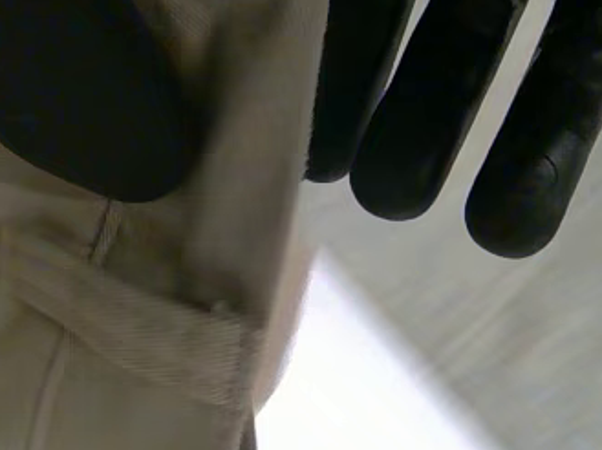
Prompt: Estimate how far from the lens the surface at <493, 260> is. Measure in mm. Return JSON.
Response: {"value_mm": 670}

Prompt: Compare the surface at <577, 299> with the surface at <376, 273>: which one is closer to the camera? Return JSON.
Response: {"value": "surface at <577, 299>"}

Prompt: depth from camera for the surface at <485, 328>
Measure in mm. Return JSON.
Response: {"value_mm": 667}

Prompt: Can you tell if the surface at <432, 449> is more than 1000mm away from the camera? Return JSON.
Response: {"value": false}

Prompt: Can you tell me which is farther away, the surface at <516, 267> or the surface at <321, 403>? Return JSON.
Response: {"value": "surface at <516, 267>"}

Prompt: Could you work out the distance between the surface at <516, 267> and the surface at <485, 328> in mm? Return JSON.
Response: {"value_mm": 63}

